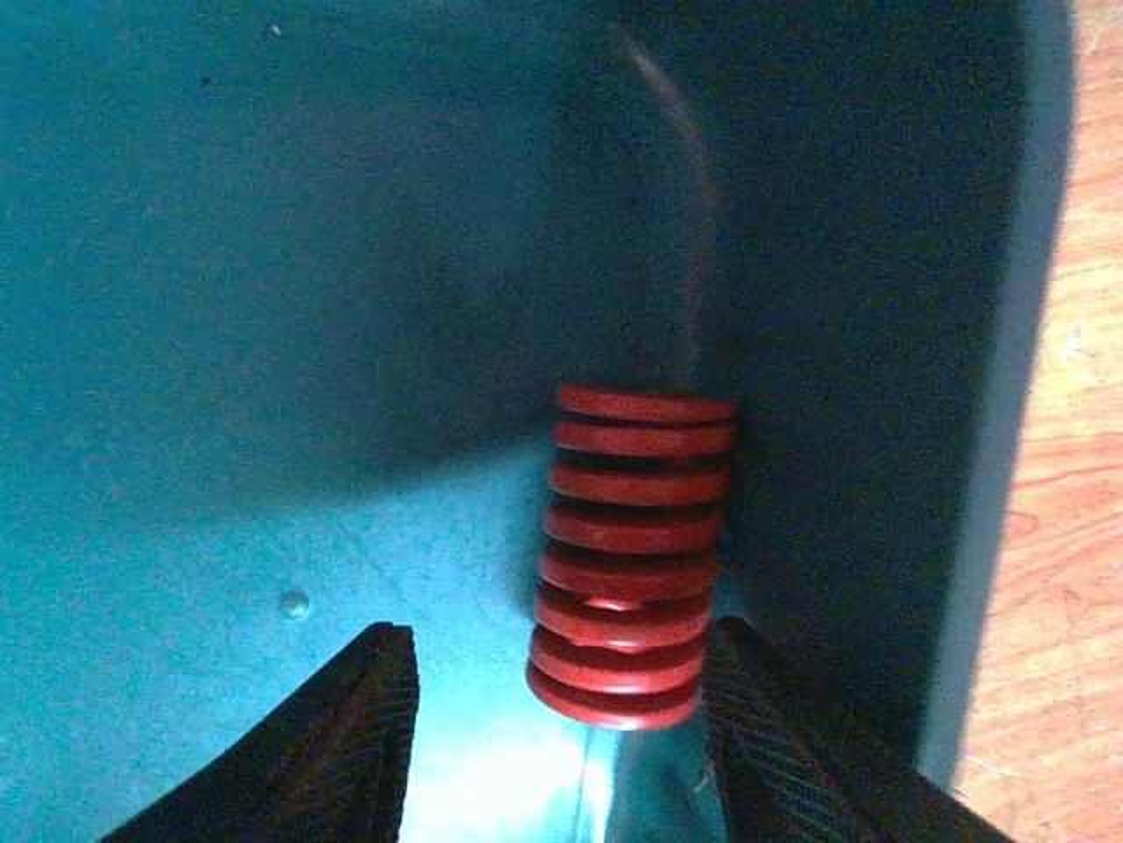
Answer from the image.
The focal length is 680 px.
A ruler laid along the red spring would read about 0.051 m.
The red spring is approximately 0.028 m in width.
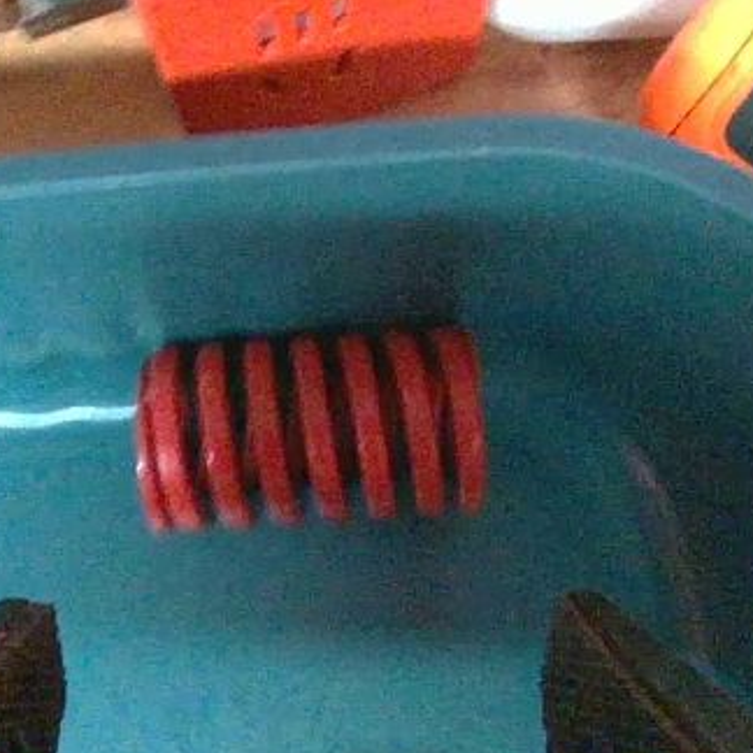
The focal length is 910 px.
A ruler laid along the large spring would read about 0.052 m.
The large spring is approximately 0.026 m in width.
